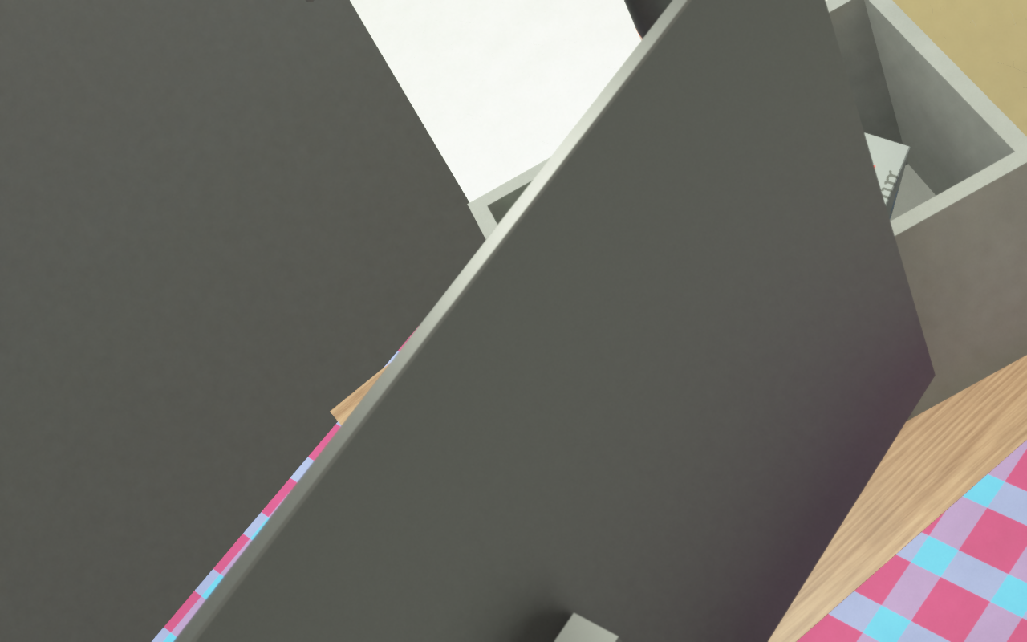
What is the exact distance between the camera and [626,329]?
0.66 m

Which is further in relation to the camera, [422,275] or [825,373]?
[422,275]

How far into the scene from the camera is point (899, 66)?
3.354 feet

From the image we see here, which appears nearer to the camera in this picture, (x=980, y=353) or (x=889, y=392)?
(x=889, y=392)

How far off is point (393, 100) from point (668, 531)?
35.41 inches

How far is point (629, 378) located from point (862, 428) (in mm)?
238

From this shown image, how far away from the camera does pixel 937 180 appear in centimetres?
108.5

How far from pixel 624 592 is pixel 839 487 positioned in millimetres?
192

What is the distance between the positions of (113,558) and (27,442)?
0.17 meters

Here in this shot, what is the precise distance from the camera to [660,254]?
0.66 m

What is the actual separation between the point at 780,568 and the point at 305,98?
2.614ft

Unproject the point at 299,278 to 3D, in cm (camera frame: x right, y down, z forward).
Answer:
(-21.0, -4.2, 154.4)

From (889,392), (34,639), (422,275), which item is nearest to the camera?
(889,392)

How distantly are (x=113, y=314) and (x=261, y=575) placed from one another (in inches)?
35.81

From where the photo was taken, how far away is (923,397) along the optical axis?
100.2 cm

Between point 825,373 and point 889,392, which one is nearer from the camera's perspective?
point 825,373

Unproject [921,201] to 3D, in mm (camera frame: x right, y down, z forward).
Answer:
(288, -84, 1111)

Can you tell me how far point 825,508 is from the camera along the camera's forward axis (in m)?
0.85

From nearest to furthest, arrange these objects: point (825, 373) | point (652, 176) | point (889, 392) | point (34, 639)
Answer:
point (652, 176)
point (825, 373)
point (889, 392)
point (34, 639)

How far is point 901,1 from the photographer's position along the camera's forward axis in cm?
149.4

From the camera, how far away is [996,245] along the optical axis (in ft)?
3.04

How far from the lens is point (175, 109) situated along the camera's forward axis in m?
1.37

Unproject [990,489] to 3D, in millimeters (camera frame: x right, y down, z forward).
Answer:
(292, 103, 963)
